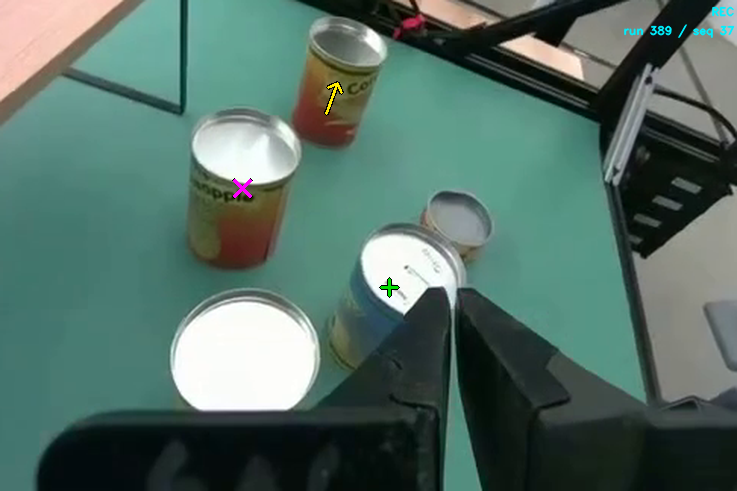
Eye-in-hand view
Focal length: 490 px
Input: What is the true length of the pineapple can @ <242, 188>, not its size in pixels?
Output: 4.4 inches
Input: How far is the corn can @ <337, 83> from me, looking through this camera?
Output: 16.2 inches
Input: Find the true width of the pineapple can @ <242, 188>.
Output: 2.4 inches
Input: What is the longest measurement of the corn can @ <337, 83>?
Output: 4.5 inches
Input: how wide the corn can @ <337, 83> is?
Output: 2.3 inches
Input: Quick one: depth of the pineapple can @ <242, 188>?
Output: 11.4 inches
